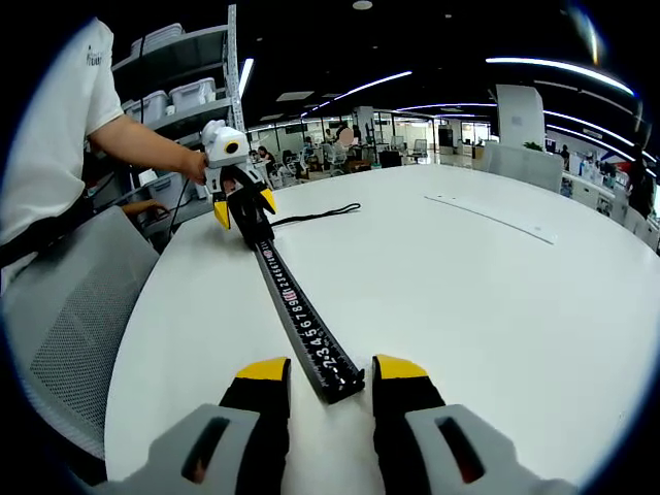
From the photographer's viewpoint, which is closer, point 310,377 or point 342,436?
point 342,436

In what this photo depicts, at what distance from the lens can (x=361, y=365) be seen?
0.133 m

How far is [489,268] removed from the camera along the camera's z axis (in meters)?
0.200

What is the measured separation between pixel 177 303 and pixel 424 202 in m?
0.464

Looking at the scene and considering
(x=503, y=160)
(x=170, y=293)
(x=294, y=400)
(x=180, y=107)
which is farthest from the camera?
(x=180, y=107)

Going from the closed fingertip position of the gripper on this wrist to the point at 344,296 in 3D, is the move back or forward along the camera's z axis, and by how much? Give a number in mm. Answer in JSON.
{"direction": "forward", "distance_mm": 74}

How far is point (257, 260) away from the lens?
0.286 metres

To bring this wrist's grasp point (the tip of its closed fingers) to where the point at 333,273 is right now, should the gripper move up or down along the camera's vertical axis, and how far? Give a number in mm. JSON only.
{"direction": "up", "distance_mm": 41}

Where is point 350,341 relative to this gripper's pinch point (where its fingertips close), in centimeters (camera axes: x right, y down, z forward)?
(0.8, 0.3, 2.7)

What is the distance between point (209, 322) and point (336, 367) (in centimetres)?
14.0

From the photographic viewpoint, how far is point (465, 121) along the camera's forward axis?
4652 mm

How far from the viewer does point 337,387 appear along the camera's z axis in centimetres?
10.7

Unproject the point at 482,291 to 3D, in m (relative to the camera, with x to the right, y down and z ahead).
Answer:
(0.143, 0.036, 0.173)

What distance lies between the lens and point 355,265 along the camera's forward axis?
0.243 meters

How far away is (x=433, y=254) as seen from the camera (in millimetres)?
244

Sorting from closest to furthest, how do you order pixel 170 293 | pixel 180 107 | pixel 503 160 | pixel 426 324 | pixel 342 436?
pixel 342 436 < pixel 426 324 < pixel 170 293 < pixel 503 160 < pixel 180 107

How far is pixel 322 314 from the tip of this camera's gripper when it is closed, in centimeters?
6.0

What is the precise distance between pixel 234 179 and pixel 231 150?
68 mm

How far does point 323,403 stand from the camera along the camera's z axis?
110 mm

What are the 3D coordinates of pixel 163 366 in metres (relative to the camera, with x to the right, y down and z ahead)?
(-0.152, 0.100, 0.130)

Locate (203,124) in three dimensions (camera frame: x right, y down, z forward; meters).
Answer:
(-0.871, -0.870, 1.074)

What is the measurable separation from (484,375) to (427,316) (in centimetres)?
7.1

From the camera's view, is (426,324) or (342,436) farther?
(426,324)

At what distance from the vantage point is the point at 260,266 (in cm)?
26.6

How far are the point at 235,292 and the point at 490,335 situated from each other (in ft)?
0.826

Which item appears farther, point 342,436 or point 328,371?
point 328,371

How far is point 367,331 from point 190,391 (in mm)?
149
